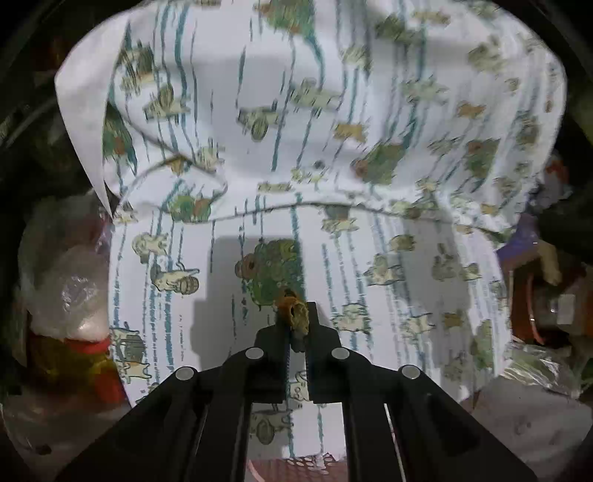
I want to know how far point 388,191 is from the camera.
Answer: Roughly 0.29 meters.
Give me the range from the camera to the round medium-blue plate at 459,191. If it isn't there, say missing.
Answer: missing
